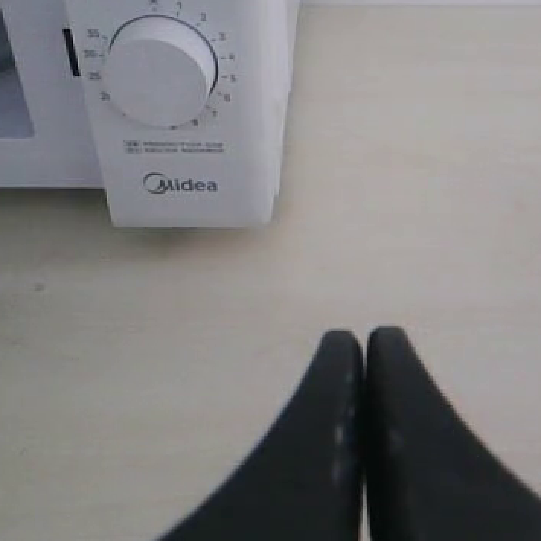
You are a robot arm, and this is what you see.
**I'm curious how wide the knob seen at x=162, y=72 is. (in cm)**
4.4 cm

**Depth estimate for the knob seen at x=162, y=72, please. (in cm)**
31.6 cm

